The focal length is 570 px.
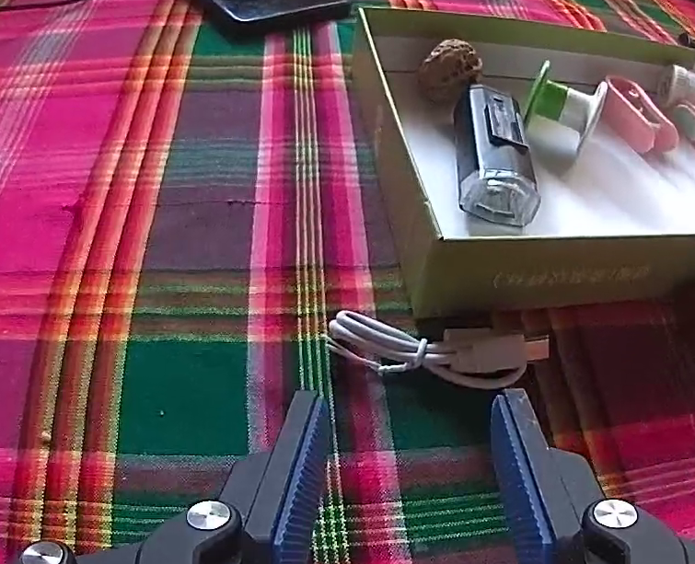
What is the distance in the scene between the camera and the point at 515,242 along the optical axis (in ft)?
0.491

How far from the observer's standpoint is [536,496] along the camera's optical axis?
8.3cm

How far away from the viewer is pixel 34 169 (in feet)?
0.668

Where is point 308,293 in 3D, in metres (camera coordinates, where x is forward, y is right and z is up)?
(0.179, -0.012, -0.004)

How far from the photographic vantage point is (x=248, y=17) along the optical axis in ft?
0.893

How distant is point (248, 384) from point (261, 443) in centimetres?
1.8

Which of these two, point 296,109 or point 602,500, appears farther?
point 296,109

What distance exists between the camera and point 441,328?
173 millimetres

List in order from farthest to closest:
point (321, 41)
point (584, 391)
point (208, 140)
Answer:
1. point (321, 41)
2. point (208, 140)
3. point (584, 391)

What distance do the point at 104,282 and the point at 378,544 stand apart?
0.380 feet

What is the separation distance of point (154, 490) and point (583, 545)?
0.107 m

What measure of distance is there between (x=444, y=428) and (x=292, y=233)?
0.275 feet

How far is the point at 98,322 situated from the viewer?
16.5cm

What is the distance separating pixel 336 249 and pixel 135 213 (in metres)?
0.074

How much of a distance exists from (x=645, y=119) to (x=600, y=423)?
0.157 metres

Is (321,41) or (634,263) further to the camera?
(321,41)

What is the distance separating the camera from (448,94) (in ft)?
0.771

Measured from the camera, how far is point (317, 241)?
0.629 feet

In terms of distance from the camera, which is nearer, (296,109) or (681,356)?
(681,356)

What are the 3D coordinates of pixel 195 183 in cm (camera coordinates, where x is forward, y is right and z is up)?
(20.5, -5.7, 3.6)

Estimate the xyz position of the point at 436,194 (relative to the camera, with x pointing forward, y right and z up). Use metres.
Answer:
(0.210, 0.033, 0.033)

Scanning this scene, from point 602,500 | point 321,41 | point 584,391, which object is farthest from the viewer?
point 321,41

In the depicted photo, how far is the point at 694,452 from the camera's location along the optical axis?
15.0cm
